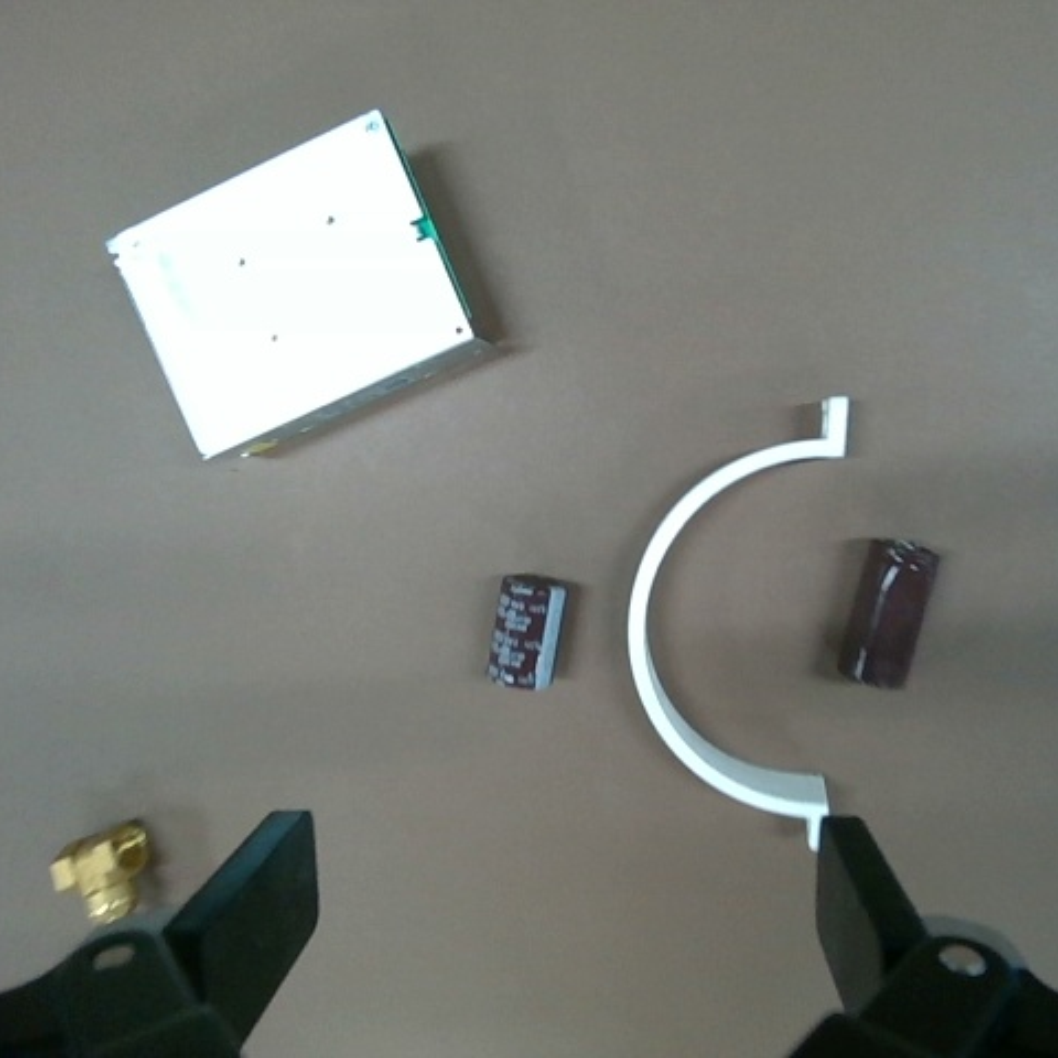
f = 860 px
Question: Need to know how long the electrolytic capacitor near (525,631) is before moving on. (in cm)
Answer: approximately 5 cm

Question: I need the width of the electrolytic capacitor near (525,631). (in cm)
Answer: approximately 3 cm

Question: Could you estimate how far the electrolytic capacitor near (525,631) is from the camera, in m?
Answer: approximately 0.37 m

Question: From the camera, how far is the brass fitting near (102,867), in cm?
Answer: approximately 41 cm

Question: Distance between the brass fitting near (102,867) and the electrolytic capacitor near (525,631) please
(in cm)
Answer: approximately 24 cm

